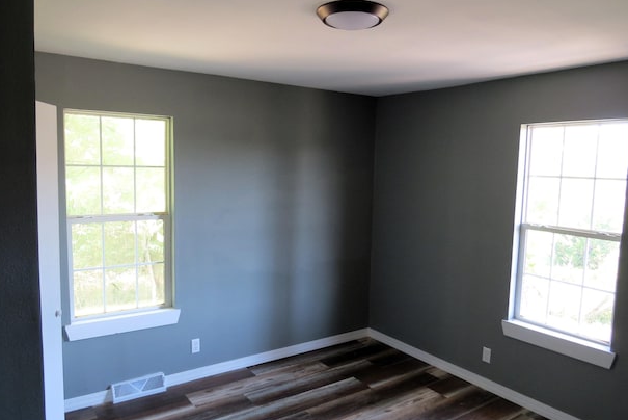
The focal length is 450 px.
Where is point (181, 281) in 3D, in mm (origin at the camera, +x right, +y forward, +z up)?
(-1031, 3491, -553)

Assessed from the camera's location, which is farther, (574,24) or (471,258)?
(471,258)

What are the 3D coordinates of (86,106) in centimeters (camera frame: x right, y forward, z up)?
(-153, 304, 69)

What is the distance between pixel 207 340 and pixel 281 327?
2.32ft

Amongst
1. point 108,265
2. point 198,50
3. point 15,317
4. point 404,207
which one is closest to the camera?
point 15,317

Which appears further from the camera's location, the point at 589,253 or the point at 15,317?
the point at 589,253

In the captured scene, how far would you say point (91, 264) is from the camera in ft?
10.5

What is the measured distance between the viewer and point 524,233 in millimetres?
3329

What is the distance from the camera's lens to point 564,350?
9.95ft

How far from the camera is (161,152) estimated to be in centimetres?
342

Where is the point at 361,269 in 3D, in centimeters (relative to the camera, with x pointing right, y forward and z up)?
(49, 456, -61)

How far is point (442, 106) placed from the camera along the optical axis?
3.82 m

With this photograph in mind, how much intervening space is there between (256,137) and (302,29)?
1657 mm

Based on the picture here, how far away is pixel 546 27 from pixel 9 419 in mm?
2420

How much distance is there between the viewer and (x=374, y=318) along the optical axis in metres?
4.63

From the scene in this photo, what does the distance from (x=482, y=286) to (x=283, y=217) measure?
5.76 feet

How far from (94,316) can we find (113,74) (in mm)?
1711

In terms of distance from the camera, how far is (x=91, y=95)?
3047 mm

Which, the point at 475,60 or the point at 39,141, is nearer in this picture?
the point at 39,141

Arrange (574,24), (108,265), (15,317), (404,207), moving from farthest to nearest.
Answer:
(404,207)
(108,265)
(574,24)
(15,317)

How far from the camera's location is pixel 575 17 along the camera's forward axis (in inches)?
74.4

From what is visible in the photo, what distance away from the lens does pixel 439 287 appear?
12.9ft

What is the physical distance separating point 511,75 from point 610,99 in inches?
26.8
